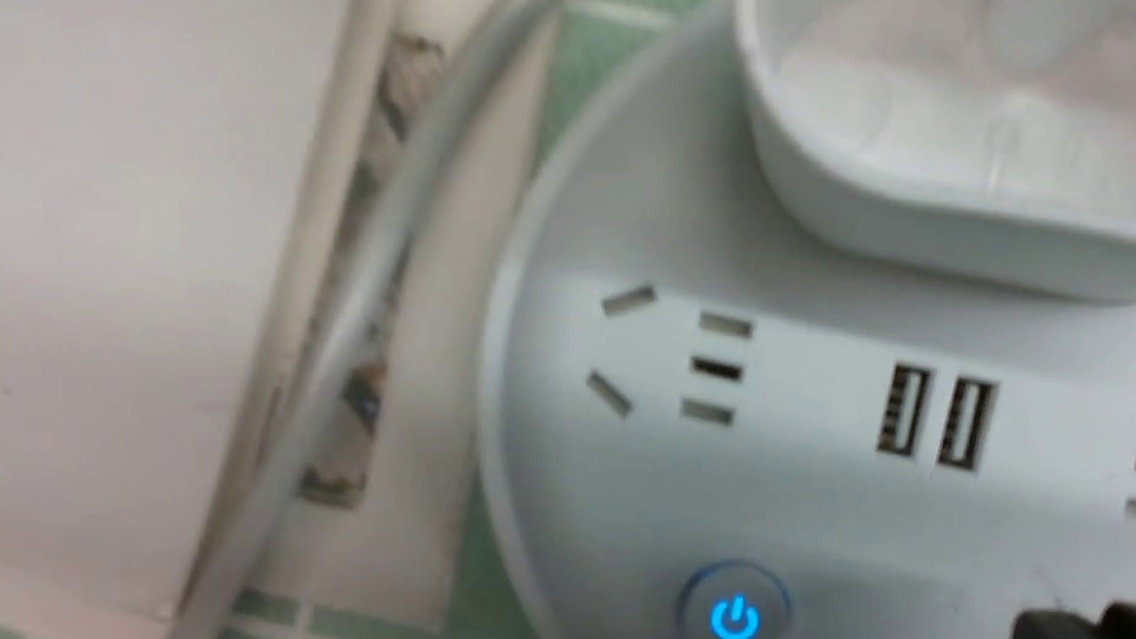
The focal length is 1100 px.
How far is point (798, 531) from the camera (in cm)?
15.6
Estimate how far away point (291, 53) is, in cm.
15.2
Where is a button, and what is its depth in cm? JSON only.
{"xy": [736, 606], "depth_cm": 15.6}
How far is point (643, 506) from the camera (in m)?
0.16
